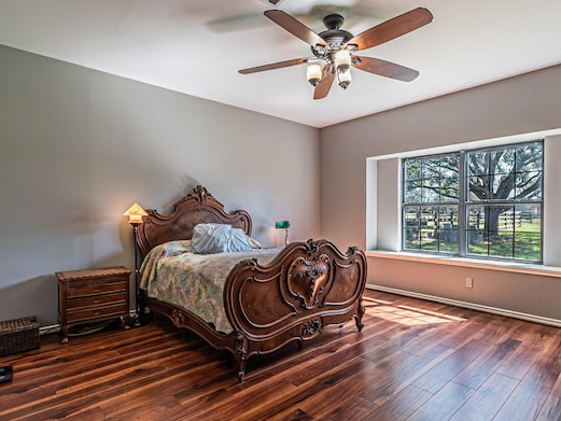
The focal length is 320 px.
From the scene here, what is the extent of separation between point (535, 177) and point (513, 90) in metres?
1.07

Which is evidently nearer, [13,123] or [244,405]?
[244,405]

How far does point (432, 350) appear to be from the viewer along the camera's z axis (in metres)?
2.85

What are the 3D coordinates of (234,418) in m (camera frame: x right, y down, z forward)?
(-0.28, 1.27, 1.99)

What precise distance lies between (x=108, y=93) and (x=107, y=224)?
1480 mm

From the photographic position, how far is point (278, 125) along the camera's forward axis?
533 centimetres

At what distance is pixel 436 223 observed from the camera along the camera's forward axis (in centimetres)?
474

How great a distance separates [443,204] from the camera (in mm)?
4632

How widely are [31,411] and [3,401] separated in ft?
0.99

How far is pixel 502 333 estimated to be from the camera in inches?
126

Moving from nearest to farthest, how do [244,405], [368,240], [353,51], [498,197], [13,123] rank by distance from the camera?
[244,405] → [353,51] → [13,123] → [498,197] → [368,240]

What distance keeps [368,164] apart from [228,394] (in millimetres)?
4045

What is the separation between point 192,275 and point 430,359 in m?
2.19

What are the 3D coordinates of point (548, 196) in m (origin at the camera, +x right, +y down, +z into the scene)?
(3.13, -0.16, 3.63)

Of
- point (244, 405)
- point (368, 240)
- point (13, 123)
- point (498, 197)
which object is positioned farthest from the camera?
point (368, 240)

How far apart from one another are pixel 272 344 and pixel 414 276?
111 inches

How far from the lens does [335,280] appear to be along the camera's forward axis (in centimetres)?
314

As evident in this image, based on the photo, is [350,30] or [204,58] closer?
[350,30]

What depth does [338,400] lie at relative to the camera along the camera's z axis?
2.15 metres

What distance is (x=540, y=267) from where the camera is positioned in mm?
3545

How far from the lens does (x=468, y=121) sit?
3987mm

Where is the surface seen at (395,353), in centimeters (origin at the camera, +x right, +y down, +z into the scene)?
(102, 126, 281)

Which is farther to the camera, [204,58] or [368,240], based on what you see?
[368,240]
